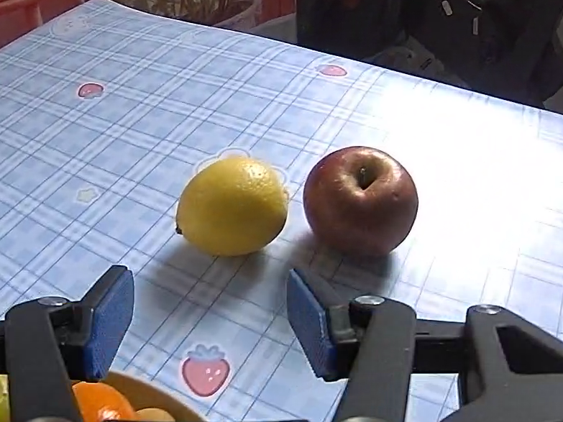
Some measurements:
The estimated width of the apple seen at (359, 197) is 2.5 in.
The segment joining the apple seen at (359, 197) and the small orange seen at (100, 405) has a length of 6.5 in.
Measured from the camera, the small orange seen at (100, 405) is 7.3 in away.
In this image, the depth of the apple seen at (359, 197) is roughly 10.8 in.
